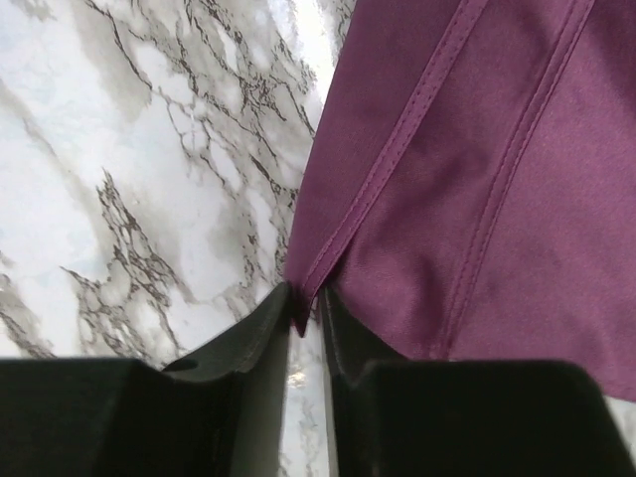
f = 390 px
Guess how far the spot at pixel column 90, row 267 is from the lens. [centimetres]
20 centimetres
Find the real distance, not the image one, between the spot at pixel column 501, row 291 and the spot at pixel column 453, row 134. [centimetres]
7 centimetres
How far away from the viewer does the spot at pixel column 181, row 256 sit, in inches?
7 inches
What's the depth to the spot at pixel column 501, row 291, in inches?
6 inches
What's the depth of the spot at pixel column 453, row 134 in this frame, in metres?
0.15 metres
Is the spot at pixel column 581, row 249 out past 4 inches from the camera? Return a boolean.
true
